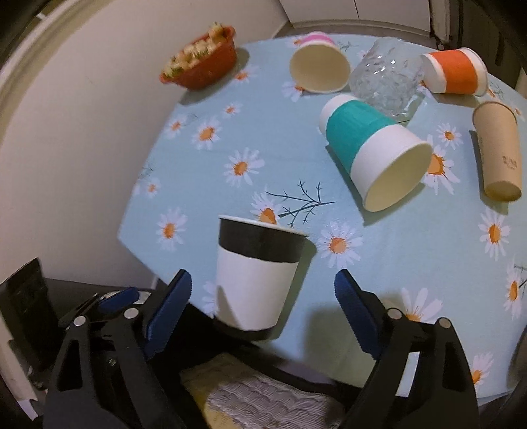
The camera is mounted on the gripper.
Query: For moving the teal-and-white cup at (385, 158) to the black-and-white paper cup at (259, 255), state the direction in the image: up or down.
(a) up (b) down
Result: b
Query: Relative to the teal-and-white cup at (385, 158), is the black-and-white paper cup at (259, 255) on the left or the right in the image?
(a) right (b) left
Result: b
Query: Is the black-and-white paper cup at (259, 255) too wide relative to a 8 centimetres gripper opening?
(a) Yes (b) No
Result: b
